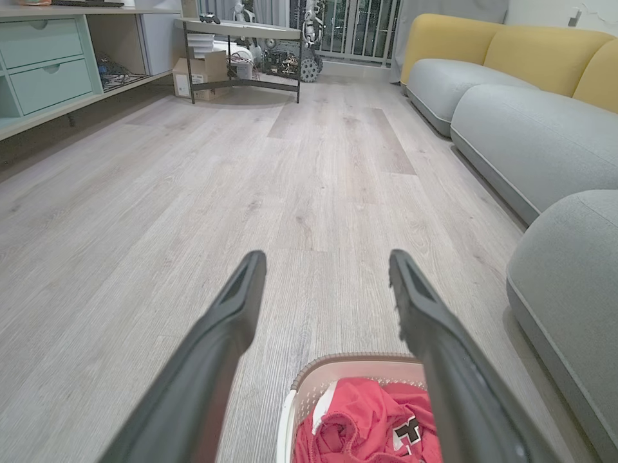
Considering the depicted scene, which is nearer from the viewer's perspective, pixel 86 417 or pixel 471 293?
pixel 86 417

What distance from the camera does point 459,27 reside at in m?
2.39

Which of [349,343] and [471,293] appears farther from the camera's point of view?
[471,293]

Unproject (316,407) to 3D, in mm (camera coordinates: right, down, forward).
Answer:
(10, 241, 436)

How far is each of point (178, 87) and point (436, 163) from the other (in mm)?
1706

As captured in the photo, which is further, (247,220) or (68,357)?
(247,220)

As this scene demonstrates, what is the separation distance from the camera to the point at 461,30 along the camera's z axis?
7.872 feet

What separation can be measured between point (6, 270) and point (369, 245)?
915mm

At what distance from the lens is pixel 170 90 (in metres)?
2.26

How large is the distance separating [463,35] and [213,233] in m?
2.69

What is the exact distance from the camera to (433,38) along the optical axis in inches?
97.41

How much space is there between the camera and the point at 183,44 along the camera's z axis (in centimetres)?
205.7

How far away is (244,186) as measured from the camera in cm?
118.6

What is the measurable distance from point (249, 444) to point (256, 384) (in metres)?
0.10

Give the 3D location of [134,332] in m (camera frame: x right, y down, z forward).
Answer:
(-0.350, 0.203, 0.659)

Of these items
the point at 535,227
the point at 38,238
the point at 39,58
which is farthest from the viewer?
the point at 39,58

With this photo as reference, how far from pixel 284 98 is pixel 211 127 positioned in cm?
86.5

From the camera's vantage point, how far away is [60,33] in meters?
1.18

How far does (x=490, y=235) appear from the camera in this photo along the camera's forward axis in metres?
1.01

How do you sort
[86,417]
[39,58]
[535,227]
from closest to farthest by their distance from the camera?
[86,417], [535,227], [39,58]

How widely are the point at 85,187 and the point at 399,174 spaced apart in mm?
1202

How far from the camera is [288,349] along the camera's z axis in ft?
2.10

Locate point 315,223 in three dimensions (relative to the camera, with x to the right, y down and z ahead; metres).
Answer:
(0.019, -0.027, 1.009)
